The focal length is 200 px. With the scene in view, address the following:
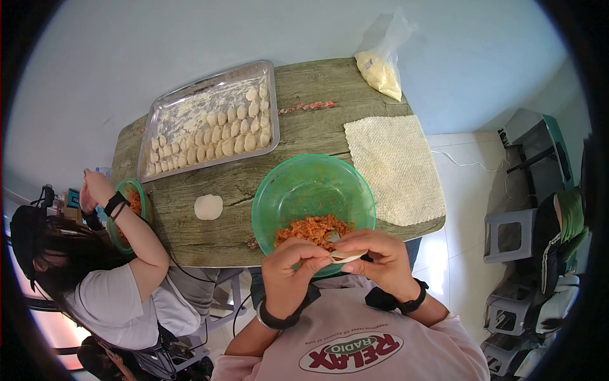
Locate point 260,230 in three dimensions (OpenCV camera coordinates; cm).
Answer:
(-7.8, 9.4, 37.1)

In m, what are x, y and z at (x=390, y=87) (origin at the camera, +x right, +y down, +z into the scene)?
(0.265, -0.281, 0.481)

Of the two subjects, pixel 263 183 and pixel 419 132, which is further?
pixel 419 132

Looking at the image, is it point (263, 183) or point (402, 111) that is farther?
point (402, 111)

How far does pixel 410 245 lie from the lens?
0.527 m

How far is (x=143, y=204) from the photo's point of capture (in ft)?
1.352

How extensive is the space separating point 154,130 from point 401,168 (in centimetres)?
80.0

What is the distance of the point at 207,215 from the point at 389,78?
0.638m

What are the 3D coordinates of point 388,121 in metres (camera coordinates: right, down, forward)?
(0.238, -0.165, 0.471)

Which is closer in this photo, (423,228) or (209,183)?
(423,228)

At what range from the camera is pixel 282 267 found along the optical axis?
0.731ft

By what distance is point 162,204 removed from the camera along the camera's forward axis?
48.6 cm

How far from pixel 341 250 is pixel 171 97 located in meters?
0.744

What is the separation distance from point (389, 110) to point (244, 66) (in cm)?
46.3

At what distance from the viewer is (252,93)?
0.521m

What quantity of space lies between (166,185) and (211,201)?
0.193 metres

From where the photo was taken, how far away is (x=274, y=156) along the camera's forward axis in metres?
0.482

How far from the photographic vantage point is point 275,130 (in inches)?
17.51

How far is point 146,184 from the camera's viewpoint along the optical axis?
20.13 inches

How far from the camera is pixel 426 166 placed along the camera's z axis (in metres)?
0.429

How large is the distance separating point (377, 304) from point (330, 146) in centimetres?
36.5
